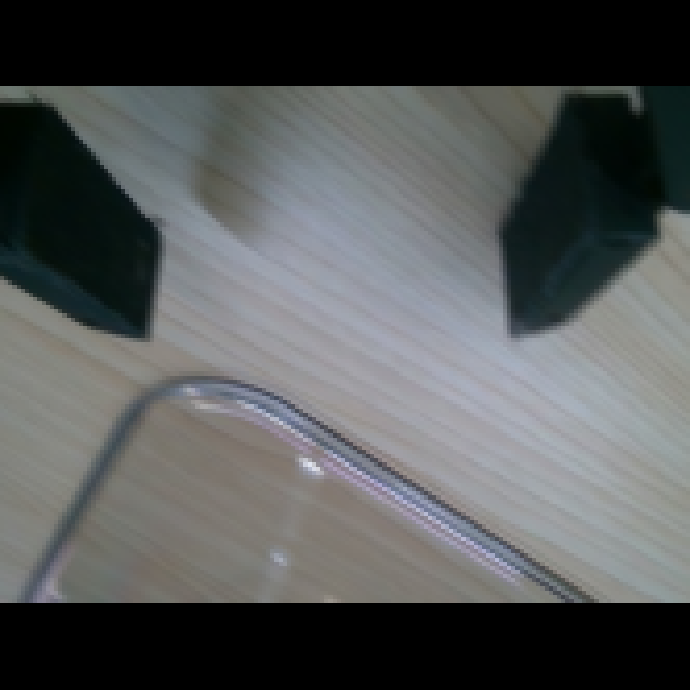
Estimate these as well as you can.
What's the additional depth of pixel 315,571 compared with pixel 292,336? Pixel 315,571 is more remote from the camera than pixel 292,336 by 2.3 inches.
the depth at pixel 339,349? Pixel 339,349 lies at roughly 5.0 inches from the camera.
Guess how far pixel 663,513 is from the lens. The depth of pixel 663,513 is 5.2 inches.
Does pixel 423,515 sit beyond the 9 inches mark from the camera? No.
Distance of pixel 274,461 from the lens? The estimated depth of pixel 274,461 from the camera is 6.2 inches.
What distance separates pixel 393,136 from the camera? The camera sees pixel 393,136 at a depth of 3.8 inches.
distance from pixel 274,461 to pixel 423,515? Measured point to point, pixel 274,461 and pixel 423,515 are 2.1 inches apart.
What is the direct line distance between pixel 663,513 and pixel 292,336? Straight-line distance, pixel 663,513 to pixel 292,336: 4.7 inches.
